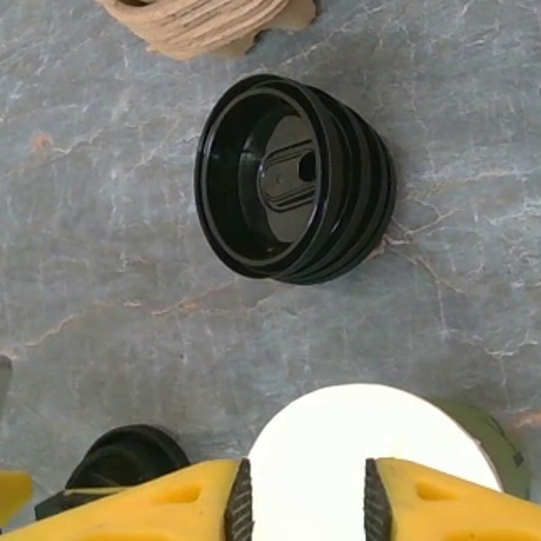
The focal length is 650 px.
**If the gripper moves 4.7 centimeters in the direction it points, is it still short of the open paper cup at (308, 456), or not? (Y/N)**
Y.

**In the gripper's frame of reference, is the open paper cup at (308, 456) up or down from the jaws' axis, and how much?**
Down by 7.9 centimeters.

